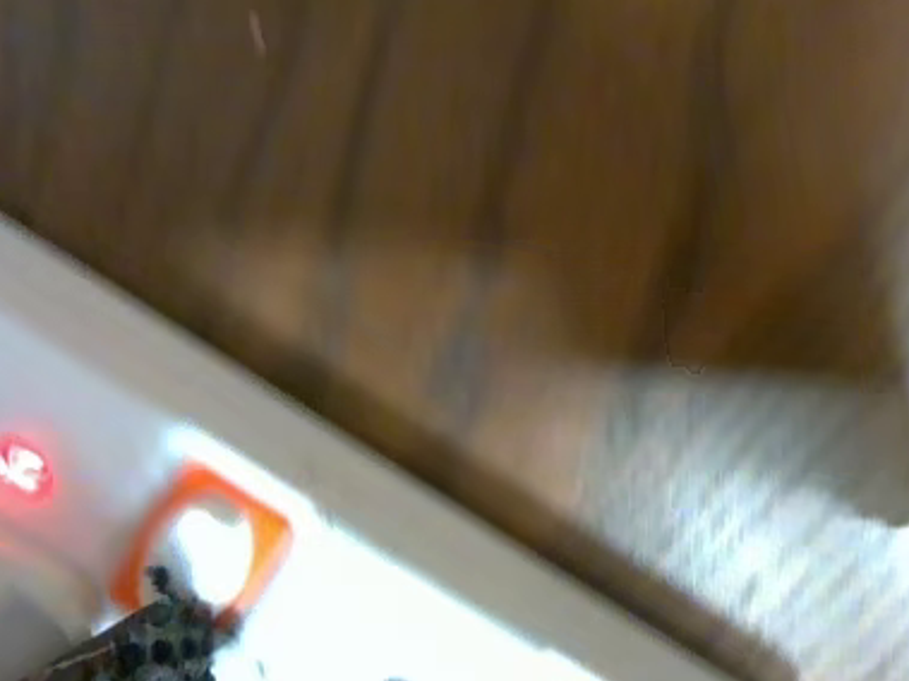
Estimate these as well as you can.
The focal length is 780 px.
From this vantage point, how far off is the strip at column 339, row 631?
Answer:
9.7cm
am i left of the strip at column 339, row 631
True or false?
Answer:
false
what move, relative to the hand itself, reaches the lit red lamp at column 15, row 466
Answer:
6.4cm to the left, 2.0cm up and 0.8cm forward
